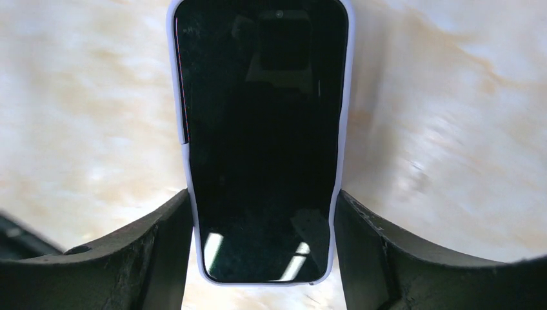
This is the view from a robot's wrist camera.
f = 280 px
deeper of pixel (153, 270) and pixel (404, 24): pixel (404, 24)
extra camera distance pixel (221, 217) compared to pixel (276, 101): 0.022 metres
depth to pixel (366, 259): 0.098 metres
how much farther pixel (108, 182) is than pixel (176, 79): 0.089 metres
